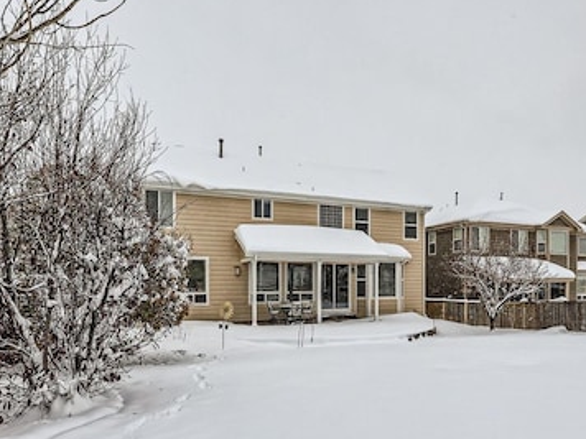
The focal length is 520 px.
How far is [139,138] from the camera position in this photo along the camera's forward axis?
26.7 ft

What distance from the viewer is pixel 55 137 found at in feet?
22.4

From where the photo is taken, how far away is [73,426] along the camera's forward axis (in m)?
5.70

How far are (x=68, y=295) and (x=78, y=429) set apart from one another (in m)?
1.62

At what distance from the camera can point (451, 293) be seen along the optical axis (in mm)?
23337

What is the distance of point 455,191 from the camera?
3179 centimetres

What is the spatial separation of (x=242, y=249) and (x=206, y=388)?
10869mm

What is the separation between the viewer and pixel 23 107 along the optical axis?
627 cm

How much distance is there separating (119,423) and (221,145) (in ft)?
54.3

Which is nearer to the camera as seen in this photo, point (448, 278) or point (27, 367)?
point (27, 367)

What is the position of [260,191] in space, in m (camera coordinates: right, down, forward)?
(-0.99, -0.89, 18.63)

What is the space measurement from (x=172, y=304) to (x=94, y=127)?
3.55 m

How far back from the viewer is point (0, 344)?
6.52m

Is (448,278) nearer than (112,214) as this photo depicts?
No

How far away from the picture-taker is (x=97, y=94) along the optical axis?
724cm

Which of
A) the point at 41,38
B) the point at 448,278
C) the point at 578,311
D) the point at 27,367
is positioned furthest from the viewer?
the point at 448,278

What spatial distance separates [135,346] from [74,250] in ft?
4.93

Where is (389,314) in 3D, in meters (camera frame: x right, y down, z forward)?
(3.75, 3.73, 19.44)

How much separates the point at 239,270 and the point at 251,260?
0.70 metres

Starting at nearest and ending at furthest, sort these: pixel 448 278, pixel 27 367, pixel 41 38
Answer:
pixel 27 367 → pixel 41 38 → pixel 448 278

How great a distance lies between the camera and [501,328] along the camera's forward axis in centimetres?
1840

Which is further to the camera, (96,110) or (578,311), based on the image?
(578,311)

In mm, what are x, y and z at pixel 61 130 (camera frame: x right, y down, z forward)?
(-2643, -997, 6795)
